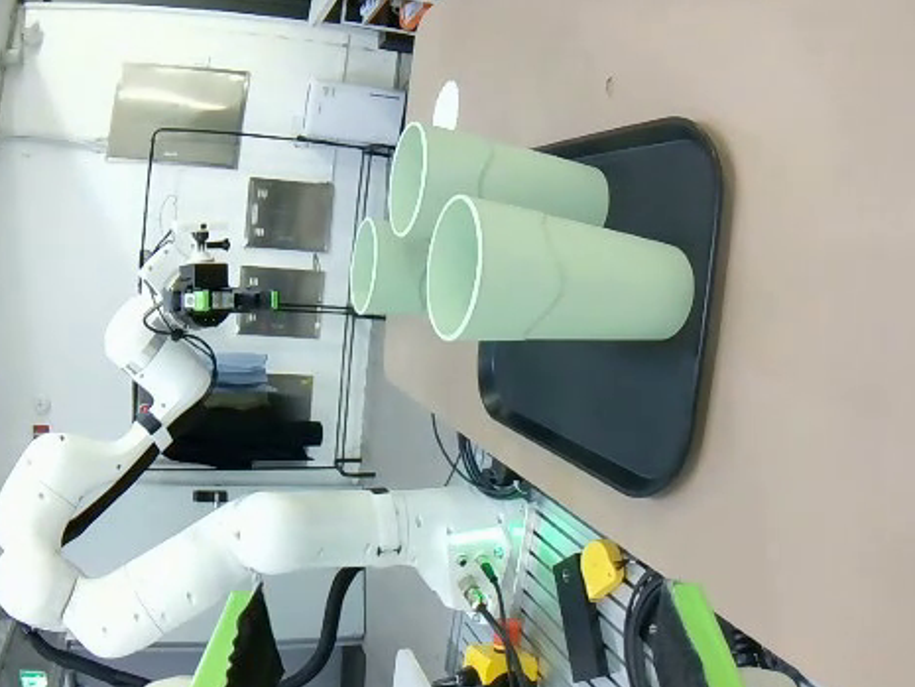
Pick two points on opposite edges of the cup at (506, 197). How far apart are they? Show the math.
Real size: about 17.2 cm
Edge pixels: (390, 176), (605, 215)
Size in pixels = sqrt((605 - 390)^2 + (215 - 176)^2) = 219 px
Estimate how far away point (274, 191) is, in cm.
408.5
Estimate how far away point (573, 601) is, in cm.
81.6
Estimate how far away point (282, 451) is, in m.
4.30
